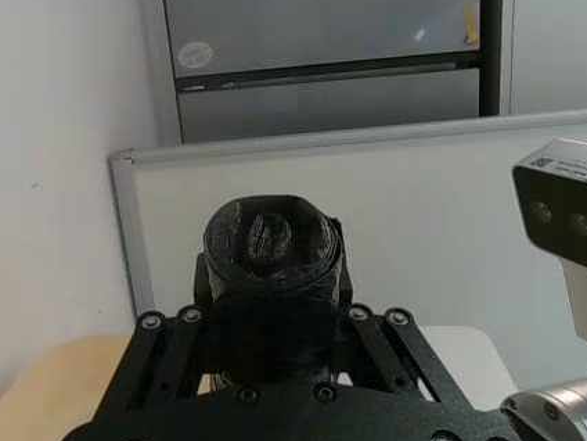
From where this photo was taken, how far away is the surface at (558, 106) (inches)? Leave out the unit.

39.4

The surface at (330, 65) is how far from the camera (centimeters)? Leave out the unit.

104.1

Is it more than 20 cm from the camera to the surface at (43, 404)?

yep

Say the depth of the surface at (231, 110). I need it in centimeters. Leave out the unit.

105.7

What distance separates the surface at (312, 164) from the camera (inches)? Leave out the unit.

32.2

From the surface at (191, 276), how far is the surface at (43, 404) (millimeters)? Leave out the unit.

369

